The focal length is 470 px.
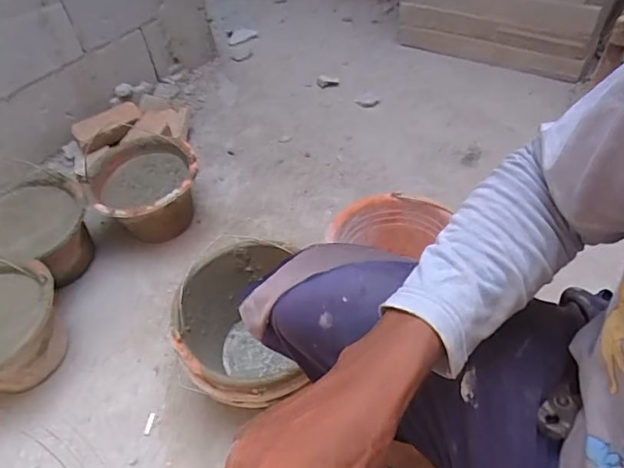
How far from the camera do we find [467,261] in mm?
328

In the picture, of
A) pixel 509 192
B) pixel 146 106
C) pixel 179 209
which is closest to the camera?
pixel 509 192

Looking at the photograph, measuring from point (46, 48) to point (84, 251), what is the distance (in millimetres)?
588

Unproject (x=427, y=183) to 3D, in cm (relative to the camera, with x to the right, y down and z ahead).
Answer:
(28.5, -12.5, 116.4)

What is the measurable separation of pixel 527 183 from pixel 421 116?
108.4cm

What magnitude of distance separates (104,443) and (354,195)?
0.737 metres

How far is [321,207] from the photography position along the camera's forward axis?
1.155 m

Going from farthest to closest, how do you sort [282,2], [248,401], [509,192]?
1. [282,2]
2. [248,401]
3. [509,192]

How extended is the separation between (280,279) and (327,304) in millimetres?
58

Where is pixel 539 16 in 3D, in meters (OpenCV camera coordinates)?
(0.662, -0.632, 1.362)

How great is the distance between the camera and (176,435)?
809mm

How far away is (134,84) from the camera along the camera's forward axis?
144.4 centimetres

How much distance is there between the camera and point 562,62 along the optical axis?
140.3 centimetres

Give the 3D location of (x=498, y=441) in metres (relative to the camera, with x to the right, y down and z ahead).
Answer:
(0.158, 0.175, 0.398)

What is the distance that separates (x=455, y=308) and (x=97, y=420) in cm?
78.8

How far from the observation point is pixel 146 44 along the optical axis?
1450 millimetres

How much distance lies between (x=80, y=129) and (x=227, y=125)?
0.407m

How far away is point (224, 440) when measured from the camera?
0.805 metres

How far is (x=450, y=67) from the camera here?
5.024 feet

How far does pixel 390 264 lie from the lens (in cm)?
42.4

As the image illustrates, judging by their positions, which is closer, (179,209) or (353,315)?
(353,315)

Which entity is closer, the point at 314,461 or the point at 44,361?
the point at 314,461

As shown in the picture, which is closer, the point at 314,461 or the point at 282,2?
the point at 314,461
